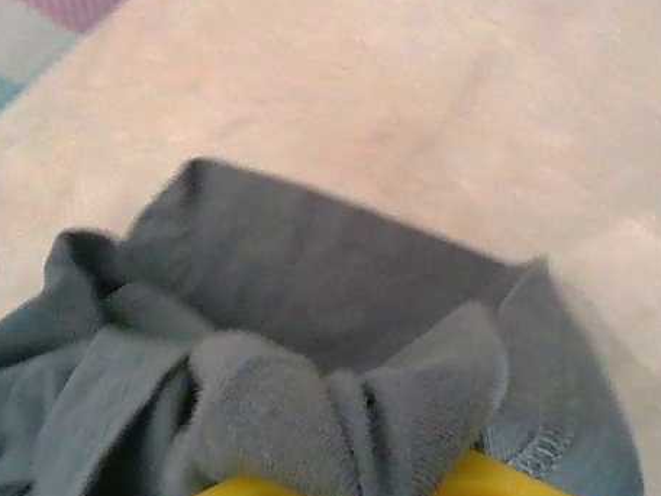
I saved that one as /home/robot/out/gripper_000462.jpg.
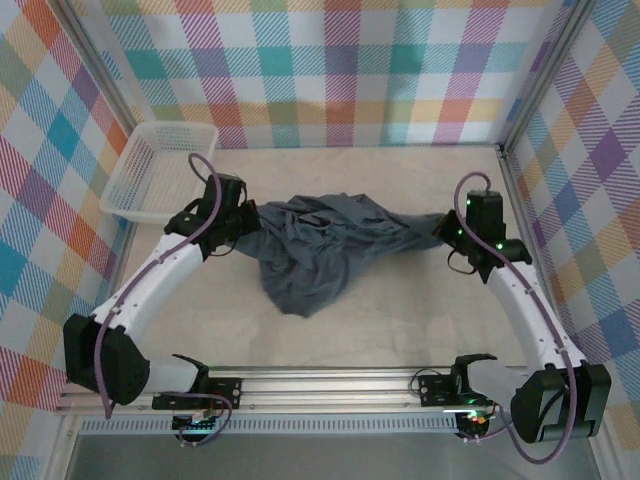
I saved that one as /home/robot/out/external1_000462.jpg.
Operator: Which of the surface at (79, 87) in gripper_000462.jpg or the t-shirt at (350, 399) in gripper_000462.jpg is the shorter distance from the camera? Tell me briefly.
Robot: Going with the t-shirt at (350, 399) in gripper_000462.jpg.
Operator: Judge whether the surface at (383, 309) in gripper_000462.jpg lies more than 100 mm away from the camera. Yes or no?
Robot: yes
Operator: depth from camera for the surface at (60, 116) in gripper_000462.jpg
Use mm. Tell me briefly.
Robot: Roughly 499 mm.
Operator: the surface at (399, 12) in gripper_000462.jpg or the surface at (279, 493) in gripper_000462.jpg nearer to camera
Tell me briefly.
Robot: The surface at (279, 493) in gripper_000462.jpg is closer to the camera.
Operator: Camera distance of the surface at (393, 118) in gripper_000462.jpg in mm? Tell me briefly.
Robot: Approximately 320 mm.
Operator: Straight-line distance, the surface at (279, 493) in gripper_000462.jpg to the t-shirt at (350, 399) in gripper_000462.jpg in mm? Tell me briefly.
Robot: ~16 mm
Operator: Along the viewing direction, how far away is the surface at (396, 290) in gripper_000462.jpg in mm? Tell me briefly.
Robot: Somewhere near 292 mm.
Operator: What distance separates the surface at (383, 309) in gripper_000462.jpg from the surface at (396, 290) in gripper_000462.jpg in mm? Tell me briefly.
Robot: About 12 mm, straight-line.
